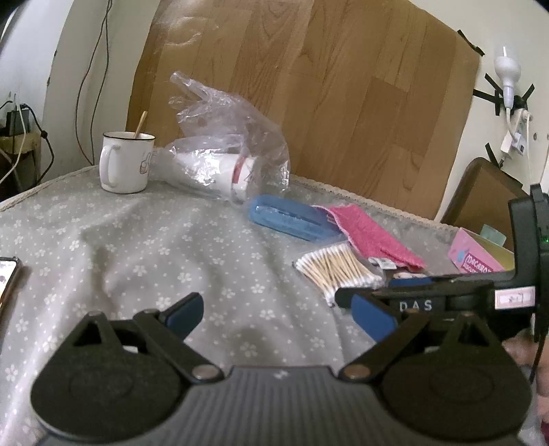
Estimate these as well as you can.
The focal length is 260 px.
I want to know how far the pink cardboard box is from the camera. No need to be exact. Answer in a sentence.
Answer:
That's 37 centimeters.
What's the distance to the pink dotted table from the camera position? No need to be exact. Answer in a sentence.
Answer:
I can't see the pink dotted table here.
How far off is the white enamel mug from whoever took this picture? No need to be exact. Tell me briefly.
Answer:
Roughly 30 centimeters from the viewpoint.
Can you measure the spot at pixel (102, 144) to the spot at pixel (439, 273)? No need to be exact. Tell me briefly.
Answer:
About 75 centimeters apart.
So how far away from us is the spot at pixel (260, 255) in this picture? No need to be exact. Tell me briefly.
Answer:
Estimated at 27 centimeters.
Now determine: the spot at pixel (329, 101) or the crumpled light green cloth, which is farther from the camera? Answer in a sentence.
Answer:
No crumpled light green cloth in view, so I can't say.
